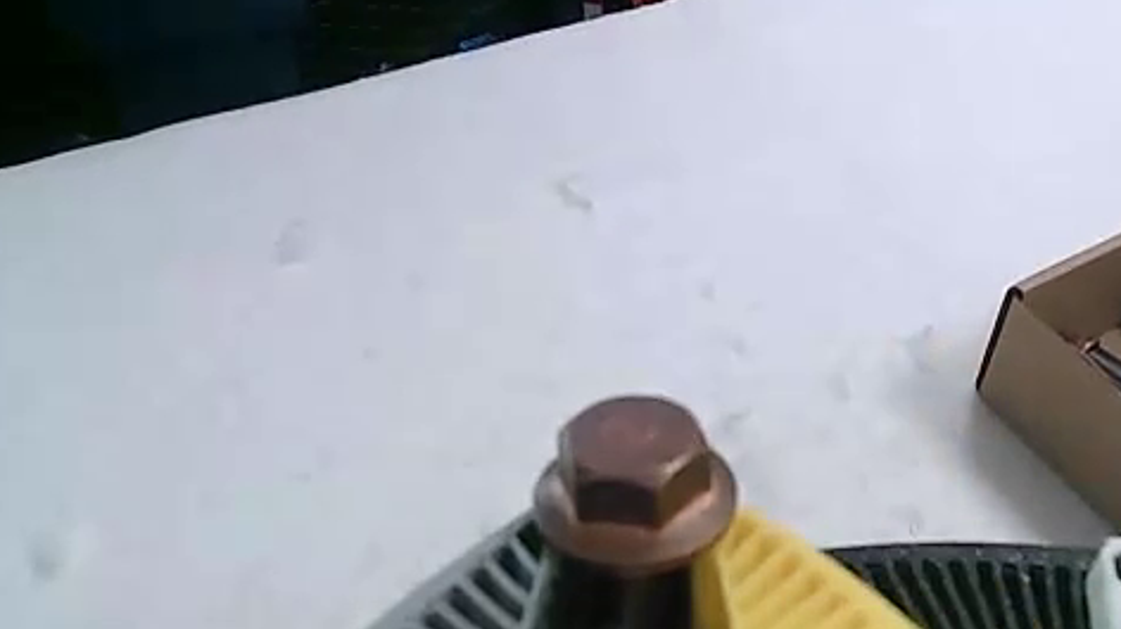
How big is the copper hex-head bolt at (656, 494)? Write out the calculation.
Real size ≈ 1.9 cm
Opposite edges: (560, 451), (726, 526)
Size in the image = √((726 − 560)² + (526 − 451)²) = 182 px
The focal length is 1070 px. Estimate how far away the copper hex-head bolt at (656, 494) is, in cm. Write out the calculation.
Distance from the camera = focal length × real size ÷ size in the image = 1070 × 1.9 ÷ 182 = 11.2 cm
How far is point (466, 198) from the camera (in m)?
0.436
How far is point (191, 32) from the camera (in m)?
0.638
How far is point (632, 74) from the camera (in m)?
0.498
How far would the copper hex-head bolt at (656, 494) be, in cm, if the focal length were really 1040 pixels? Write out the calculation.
Distance from the camera = focal length × real size ÷ size in the image = 1040 × 1.9 ÷ 182 = 10.9 cm
